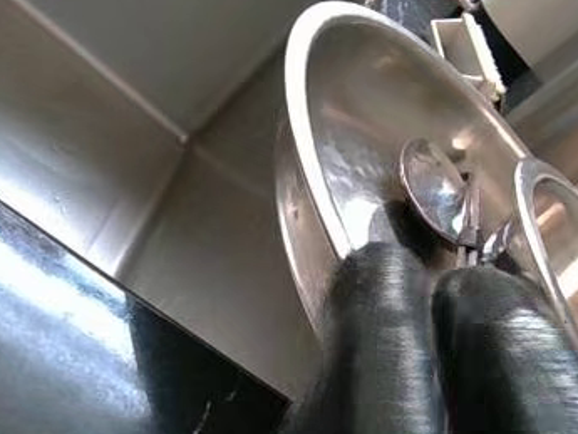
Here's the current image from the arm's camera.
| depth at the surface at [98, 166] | 502 millimeters |
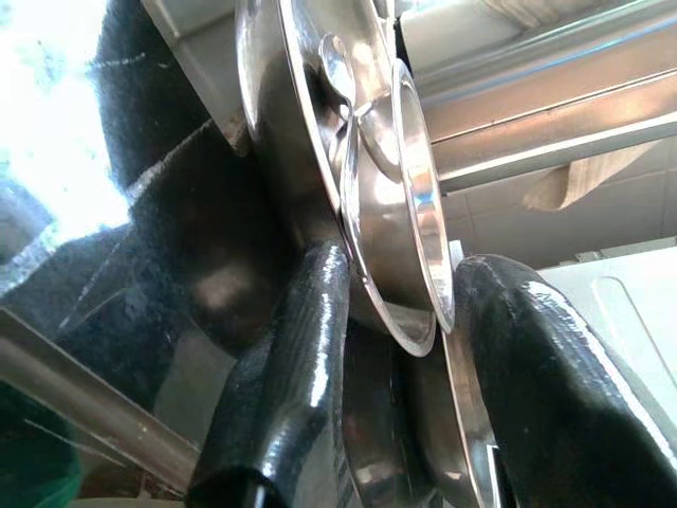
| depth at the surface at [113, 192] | 77 millimeters |
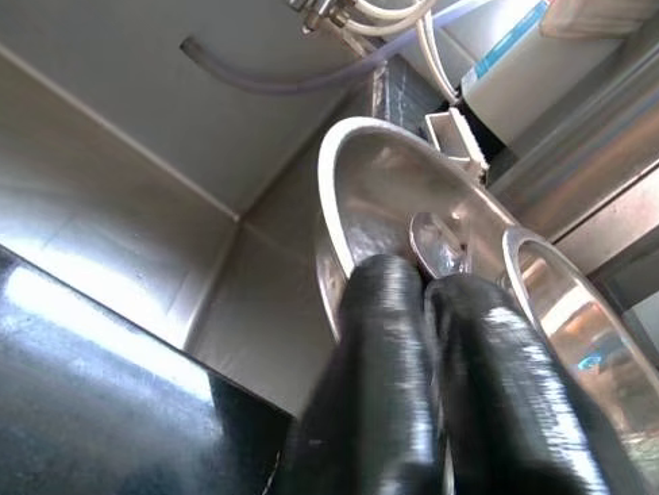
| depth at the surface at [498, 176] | 376 millimeters |
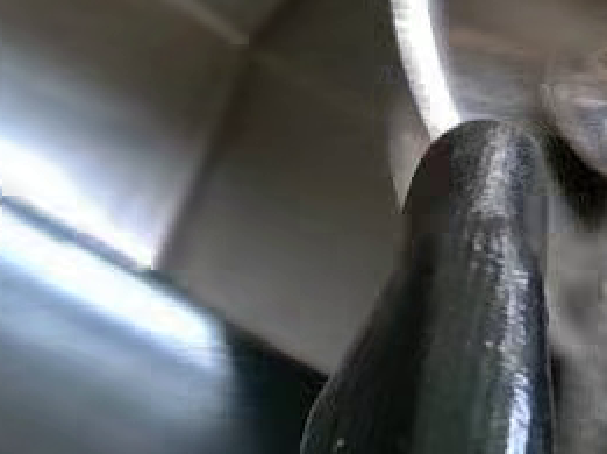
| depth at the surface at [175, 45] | 557 millimeters |
